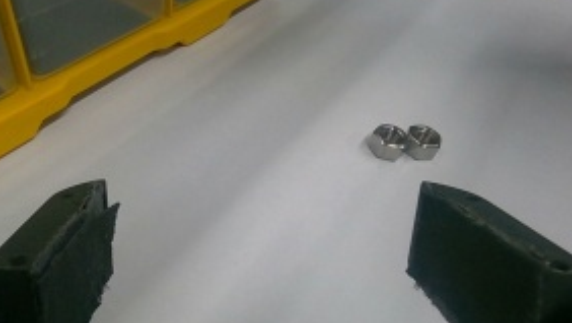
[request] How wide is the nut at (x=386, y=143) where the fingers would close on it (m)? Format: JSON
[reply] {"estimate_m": 0.023}
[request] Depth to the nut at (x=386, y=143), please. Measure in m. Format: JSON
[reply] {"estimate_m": 0.273}
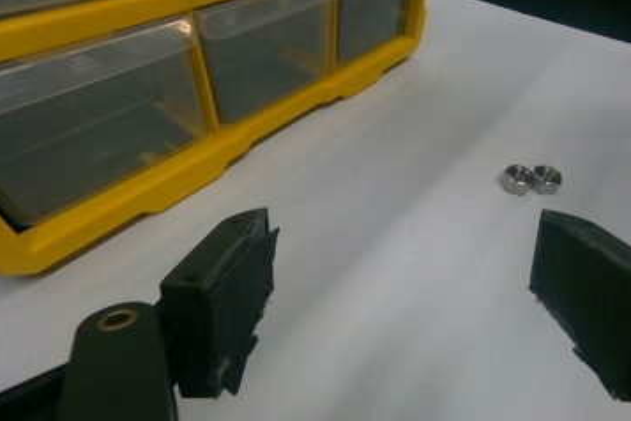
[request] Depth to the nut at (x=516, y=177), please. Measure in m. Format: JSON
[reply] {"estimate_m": 0.286}
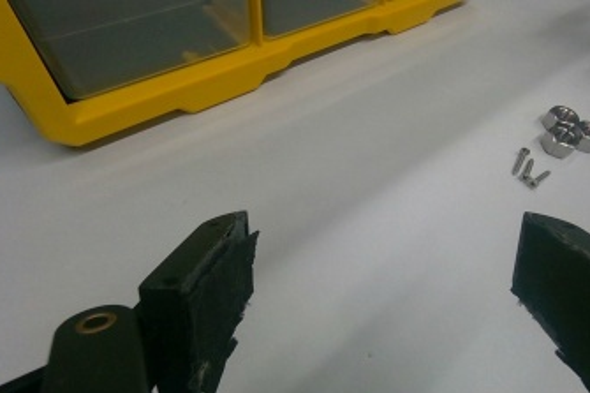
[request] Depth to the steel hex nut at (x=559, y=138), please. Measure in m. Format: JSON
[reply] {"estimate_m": 0.267}
